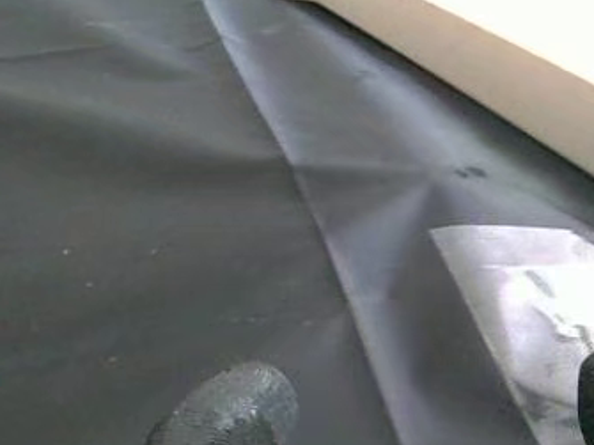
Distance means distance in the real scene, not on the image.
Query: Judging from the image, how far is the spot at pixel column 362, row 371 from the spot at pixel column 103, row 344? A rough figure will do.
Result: 7cm
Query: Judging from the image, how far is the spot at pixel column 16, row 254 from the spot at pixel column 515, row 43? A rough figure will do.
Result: 23cm
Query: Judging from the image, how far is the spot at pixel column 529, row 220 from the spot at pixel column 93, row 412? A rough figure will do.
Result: 16cm
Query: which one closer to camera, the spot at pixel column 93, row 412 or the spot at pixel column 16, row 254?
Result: the spot at pixel column 93, row 412
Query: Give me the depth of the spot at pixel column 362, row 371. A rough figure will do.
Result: 19cm
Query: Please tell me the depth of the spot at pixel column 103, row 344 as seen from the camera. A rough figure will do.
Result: 21cm
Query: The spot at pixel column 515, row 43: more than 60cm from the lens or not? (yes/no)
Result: no
